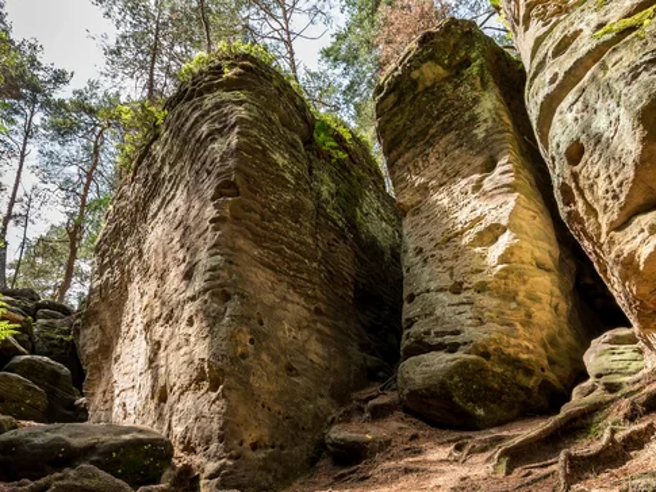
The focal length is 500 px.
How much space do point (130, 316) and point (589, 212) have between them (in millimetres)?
8977

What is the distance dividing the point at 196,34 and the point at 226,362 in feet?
57.0

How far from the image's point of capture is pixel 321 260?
30.3ft

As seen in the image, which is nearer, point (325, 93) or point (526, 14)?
point (526, 14)

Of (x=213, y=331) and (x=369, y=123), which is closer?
(x=213, y=331)

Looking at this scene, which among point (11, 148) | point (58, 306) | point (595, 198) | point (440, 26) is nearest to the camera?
point (595, 198)

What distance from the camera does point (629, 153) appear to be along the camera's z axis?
3105mm

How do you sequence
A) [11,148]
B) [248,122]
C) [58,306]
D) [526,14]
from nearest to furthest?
1. [526,14]
2. [248,122]
3. [58,306]
4. [11,148]

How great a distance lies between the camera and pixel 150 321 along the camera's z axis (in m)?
8.72

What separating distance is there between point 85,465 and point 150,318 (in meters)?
4.33

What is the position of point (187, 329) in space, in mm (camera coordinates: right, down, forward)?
(-2068, 1220, 7319)

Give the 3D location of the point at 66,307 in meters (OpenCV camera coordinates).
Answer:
(-10.17, 2.39, 19.37)

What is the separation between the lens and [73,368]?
15.6m

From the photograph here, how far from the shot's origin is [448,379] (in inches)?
282

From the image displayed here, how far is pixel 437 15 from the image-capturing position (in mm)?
16647

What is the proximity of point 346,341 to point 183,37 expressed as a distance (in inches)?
648

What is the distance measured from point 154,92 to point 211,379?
1660 cm

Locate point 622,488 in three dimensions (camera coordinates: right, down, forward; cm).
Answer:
(202, 166, 345)

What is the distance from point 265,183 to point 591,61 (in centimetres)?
579

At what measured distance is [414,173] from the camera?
33.9 feet

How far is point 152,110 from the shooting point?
12183mm

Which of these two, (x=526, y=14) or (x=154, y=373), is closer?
(x=526, y=14)

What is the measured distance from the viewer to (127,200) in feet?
39.7
